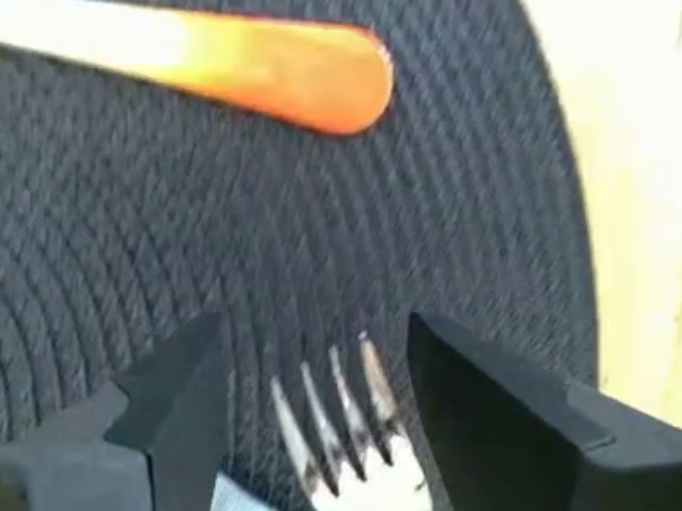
> How far is the silver fork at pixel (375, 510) in front of your fingers, counting only the direction they point?
About 10 mm.
> Horizontally speaking, is the silver fork right of the tool tip?
Yes.
> Is moving up or moving down in the wrist cam view what aims the gripper at the silver fork?
Down.
